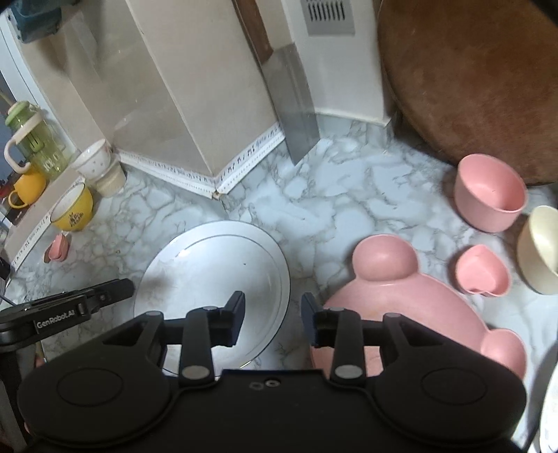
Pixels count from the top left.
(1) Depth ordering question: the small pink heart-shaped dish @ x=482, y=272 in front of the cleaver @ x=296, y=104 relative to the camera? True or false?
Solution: True.
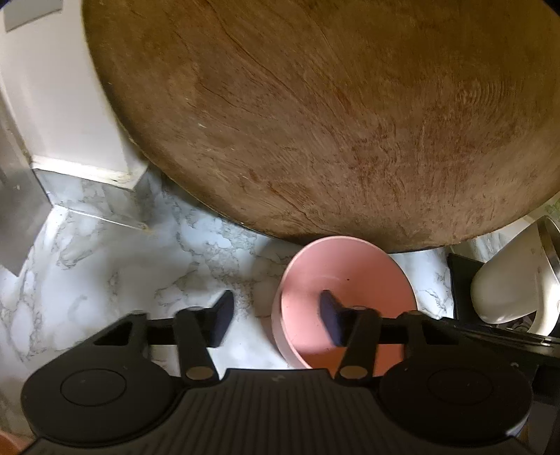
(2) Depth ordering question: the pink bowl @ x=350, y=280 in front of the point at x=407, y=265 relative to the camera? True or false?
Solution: True.
